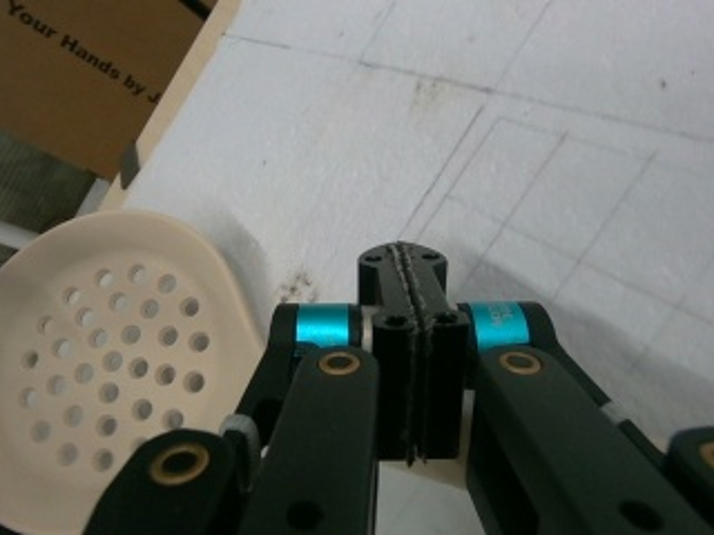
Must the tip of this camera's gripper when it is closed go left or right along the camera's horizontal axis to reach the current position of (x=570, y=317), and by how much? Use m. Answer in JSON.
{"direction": "right", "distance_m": 0.035}

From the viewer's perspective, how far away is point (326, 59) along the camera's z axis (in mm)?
190

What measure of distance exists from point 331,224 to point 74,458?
4.48 inches

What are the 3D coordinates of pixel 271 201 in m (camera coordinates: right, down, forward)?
(-0.032, -0.025, 0.180)

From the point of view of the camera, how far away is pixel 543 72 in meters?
0.12

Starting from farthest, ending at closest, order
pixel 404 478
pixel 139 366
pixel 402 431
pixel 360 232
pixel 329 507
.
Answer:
pixel 139 366, pixel 360 232, pixel 404 478, pixel 402 431, pixel 329 507

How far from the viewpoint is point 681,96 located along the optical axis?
97 mm

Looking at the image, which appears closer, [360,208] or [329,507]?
[329,507]

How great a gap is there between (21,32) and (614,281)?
168.1 centimetres

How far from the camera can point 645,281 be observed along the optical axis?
0.295ft

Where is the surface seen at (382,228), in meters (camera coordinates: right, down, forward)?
(0.007, -0.011, 0.138)

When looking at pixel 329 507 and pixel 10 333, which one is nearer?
pixel 329 507

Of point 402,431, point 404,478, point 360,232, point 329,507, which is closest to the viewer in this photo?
point 329,507

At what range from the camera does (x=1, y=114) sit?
135.9cm

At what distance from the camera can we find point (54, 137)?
4.778 feet

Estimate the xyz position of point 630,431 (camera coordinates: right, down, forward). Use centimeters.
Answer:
(3.5, 2.1, 6.3)

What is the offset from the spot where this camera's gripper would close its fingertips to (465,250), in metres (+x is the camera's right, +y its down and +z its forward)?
(0.019, -0.010, 0.005)

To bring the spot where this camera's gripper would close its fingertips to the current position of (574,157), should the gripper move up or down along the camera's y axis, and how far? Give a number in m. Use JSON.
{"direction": "up", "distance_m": 0.031}

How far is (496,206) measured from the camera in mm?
116

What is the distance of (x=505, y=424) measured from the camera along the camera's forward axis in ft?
0.20

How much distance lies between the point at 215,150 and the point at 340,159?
0.09 meters

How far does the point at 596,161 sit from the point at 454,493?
74 millimetres

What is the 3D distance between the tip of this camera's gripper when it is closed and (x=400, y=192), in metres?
0.04

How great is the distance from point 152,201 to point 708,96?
0.782 ft

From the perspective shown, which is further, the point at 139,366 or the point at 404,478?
the point at 139,366

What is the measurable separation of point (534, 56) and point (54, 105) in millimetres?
1661

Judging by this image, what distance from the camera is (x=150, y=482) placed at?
0.05 metres
